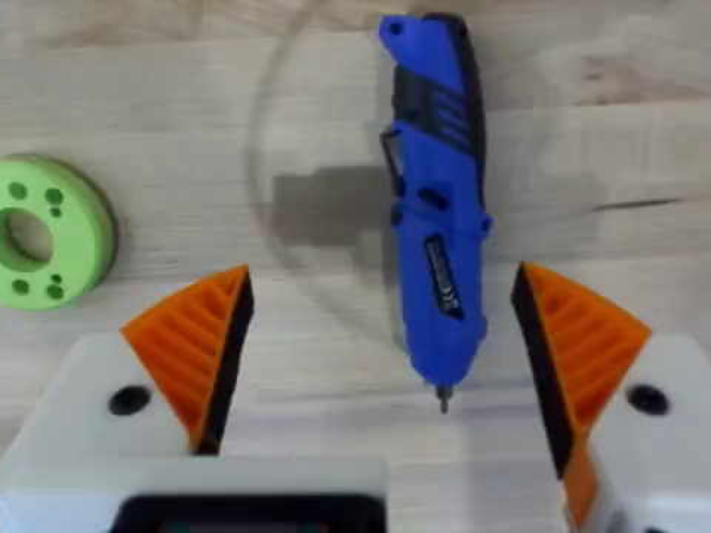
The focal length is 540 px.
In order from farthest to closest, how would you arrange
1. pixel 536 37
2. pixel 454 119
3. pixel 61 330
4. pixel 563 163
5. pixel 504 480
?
pixel 504 480 > pixel 61 330 > pixel 563 163 > pixel 536 37 > pixel 454 119

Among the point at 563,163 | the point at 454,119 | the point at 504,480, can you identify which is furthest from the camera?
the point at 504,480

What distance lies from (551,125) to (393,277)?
0.129m

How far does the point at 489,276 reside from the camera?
1.101 ft

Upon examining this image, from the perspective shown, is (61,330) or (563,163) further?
(61,330)

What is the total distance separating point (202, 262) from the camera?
1.098ft

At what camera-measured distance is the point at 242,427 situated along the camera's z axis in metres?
0.375

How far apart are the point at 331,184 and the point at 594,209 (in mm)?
158

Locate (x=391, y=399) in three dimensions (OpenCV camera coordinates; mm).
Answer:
(25, 89, 366)

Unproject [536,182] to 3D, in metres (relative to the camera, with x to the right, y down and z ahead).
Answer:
(0.107, -0.050, 0.316)

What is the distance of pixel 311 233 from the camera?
0.328m

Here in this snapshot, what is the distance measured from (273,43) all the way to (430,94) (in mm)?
92

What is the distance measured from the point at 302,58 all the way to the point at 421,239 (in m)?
0.118

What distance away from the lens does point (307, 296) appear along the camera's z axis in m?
0.342

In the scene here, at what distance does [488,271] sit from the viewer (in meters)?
0.334

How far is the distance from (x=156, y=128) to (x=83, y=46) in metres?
0.054

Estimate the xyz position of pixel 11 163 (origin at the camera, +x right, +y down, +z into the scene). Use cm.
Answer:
(-18.5, -5.6, 29.6)

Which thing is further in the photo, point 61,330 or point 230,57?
point 61,330

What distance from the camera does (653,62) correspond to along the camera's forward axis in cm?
29.2

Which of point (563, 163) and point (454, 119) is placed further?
point (563, 163)

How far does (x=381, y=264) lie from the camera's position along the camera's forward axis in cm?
33.4

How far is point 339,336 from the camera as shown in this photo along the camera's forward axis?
1.150 ft

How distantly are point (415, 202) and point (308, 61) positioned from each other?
98 millimetres
